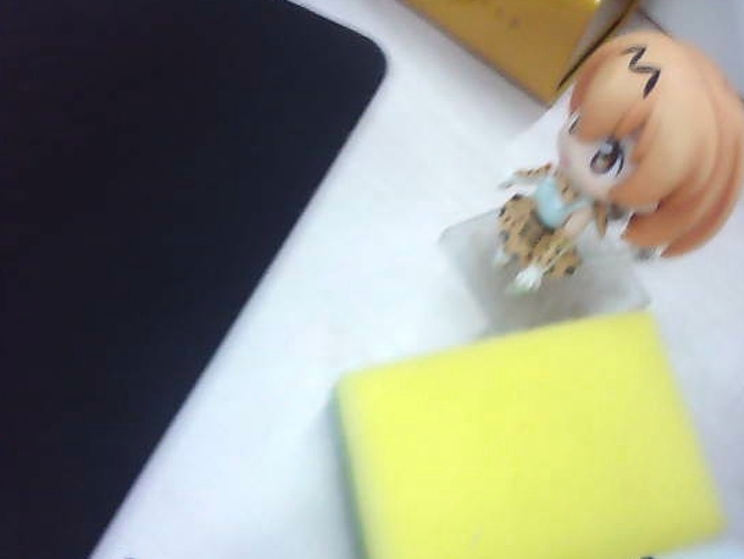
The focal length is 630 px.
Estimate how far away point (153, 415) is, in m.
0.19
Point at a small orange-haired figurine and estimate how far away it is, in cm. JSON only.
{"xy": [633, 157], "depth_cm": 16.5}
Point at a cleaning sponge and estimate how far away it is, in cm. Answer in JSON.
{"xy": [529, 477], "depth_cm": 17.3}
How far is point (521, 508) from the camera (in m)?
0.17
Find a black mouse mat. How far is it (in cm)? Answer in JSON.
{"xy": [122, 254], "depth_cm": 20.7}
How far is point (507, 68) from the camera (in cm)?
27.0
